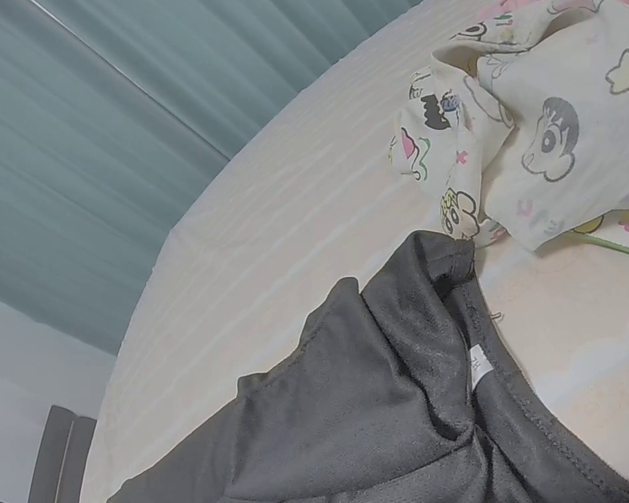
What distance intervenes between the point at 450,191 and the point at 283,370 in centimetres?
15.6

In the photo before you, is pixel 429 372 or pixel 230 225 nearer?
pixel 429 372

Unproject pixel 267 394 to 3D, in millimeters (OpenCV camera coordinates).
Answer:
(-36, 95, 231)

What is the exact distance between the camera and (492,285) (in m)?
0.168

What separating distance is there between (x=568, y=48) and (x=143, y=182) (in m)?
1.876

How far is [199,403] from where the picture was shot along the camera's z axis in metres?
0.360

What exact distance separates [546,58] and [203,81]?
1.600 m

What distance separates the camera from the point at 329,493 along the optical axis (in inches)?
5.98

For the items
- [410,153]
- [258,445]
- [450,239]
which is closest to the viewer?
[450,239]

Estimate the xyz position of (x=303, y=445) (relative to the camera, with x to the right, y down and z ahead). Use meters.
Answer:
(-0.011, 0.106, 0.178)

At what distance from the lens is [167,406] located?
0.432m

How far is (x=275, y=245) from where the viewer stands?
1.437 feet

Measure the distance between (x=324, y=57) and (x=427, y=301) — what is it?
5.009 feet

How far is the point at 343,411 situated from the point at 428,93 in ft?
0.855

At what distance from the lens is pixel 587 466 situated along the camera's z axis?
7.8cm

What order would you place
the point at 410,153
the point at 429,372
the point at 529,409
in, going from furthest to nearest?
the point at 410,153
the point at 429,372
the point at 529,409

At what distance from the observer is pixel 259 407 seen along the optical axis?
9.08 inches

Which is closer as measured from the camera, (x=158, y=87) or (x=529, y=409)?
(x=529, y=409)

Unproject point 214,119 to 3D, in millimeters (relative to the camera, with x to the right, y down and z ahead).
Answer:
(-449, -579, 1589)

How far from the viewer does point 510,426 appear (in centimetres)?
10.8

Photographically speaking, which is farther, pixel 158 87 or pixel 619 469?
pixel 158 87

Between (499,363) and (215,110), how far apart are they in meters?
1.665

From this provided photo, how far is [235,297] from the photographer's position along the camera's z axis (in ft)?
1.436
